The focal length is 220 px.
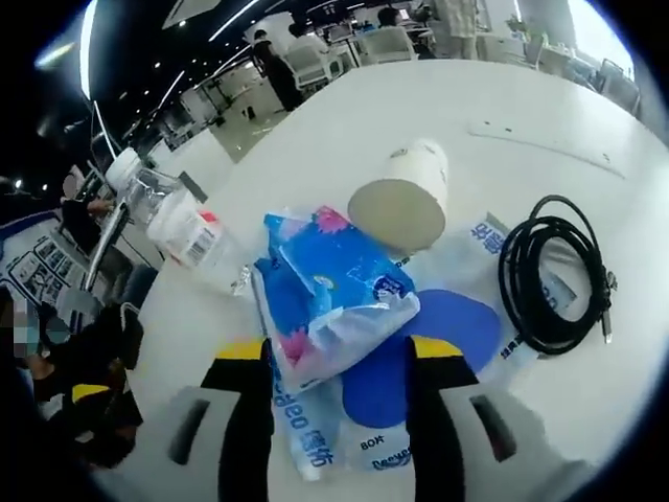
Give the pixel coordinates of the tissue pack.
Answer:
[329,298]

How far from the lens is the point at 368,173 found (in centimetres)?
24.3

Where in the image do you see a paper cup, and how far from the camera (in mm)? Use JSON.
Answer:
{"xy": [402, 204], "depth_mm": 133}

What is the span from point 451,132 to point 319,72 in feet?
8.48

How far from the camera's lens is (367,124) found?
0.32 metres

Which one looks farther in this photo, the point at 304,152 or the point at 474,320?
the point at 304,152

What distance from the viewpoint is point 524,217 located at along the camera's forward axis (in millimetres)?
141

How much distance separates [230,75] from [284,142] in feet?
17.12

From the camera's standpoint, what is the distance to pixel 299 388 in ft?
0.38

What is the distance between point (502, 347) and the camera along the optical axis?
9.6 centimetres

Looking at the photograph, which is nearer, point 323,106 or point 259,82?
point 323,106

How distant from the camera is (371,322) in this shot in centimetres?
10.6

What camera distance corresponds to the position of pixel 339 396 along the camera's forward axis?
0.383ft

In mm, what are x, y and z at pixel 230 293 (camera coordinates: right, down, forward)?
(-111, 48, 206)

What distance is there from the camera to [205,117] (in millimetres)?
3991

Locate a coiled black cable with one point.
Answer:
(554, 277)

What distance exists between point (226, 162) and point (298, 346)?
1930 mm

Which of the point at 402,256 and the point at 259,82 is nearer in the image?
the point at 402,256

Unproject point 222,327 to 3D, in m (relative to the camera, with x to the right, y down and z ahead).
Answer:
(-0.119, 0.083, 0.194)

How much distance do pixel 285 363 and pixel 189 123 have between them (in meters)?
6.06
